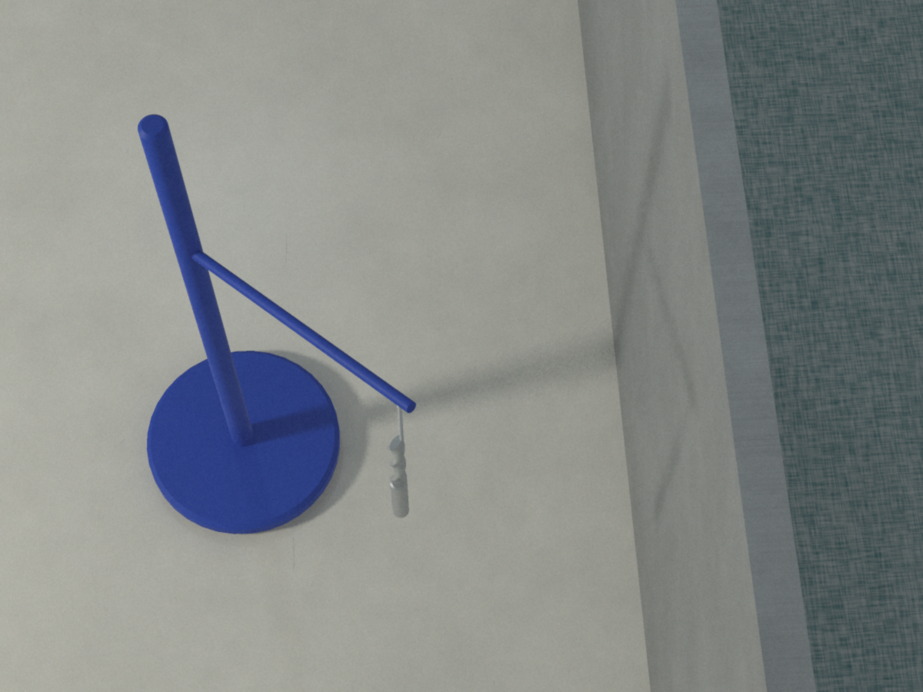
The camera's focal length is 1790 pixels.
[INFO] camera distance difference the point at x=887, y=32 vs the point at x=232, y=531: 96.0cm
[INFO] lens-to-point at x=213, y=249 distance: 122.7cm
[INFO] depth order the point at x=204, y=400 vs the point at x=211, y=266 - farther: the point at x=204, y=400
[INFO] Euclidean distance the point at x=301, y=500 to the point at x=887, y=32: 122.3cm
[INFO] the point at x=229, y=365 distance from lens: 104.1cm
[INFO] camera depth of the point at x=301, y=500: 113.8cm
